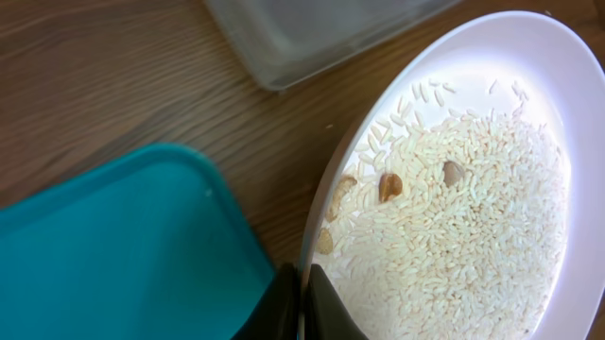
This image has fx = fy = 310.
- which is deeper pixel (132, 308) or pixel (276, 314)
- pixel (132, 308)
- Find the depth of pixel (318, 141).
- 12.4 inches
- what is distance of pixel (164, 81) to the camera
- 10.8 inches
- Check whether the distance from the camera to pixel (227, 290) is below 5.1 inches. True or false?
- false
